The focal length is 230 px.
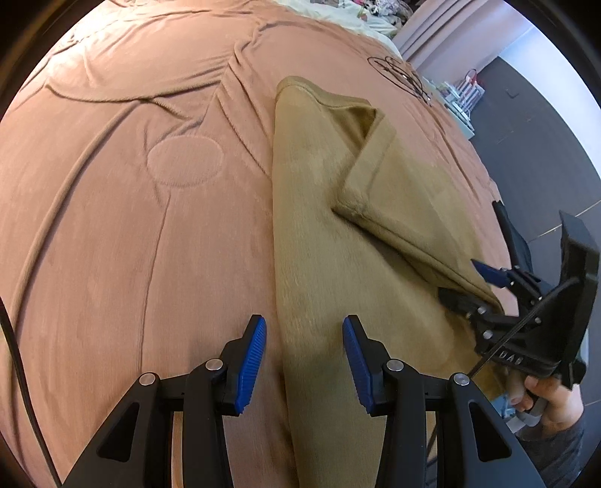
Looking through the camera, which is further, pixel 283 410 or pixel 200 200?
pixel 200 200

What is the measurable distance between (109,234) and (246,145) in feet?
0.374

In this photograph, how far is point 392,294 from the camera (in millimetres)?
151

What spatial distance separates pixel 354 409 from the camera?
0.365 feet

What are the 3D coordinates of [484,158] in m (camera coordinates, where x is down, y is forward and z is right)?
(-0.680, 1.089, 1.226)

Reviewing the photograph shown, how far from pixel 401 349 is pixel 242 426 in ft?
0.384

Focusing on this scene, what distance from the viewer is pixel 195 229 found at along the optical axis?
119mm

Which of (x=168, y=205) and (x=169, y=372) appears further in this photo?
(x=168, y=205)

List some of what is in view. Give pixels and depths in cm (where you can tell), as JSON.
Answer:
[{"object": "pinkish-brown bed cover", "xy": [131, 188], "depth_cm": 10.7}, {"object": "black cable", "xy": [15, 356]}, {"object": "tan garment", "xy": [319, 225], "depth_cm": 13.7}, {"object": "black embroidered design", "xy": [401, 73], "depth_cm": 52.2}]

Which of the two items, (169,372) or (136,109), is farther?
(136,109)

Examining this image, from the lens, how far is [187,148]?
0.437 ft

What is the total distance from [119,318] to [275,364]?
8.4cm

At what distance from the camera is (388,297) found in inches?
5.84

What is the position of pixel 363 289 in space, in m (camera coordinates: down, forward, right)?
(0.018, 0.139, 0.038)

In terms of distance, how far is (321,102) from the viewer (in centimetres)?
18.2

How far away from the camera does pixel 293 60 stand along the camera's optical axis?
0.263 metres

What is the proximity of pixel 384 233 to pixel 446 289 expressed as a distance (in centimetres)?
8.9

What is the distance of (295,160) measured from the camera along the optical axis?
0.146m
